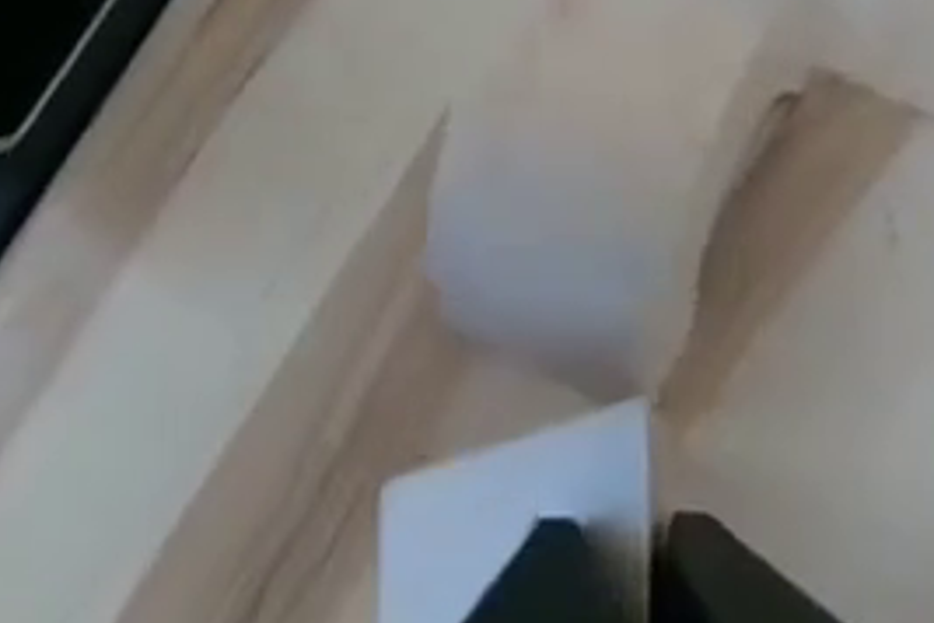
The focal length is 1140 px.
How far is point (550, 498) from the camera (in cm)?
11.0
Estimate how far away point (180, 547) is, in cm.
15.9
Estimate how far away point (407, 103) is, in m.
0.166
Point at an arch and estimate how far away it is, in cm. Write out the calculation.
Pixel: (589, 159)
Edges: (492, 70), (726, 203)
Apparent size = √((726 - 492)² + (203 - 70)²) = 269 px
Actual size ≈ 3.1 cm
Distance from the camera = focal length · actual size / apparent size = 1140 · 3.1 / 269 = 13.1 cm
